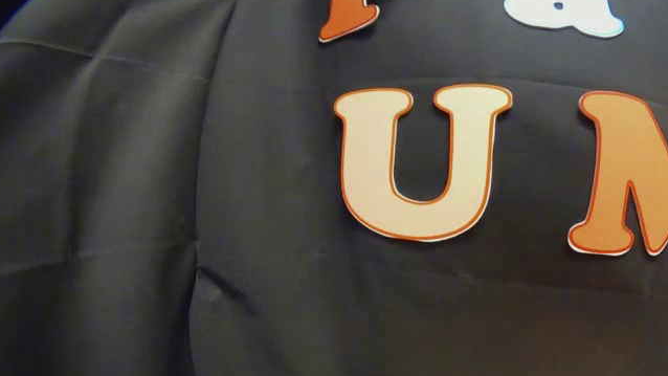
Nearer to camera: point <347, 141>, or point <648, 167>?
point <648, 167>

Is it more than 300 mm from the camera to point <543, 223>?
yes

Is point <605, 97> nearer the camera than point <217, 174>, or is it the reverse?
point <605, 97>

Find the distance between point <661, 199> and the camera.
approx. 378 mm

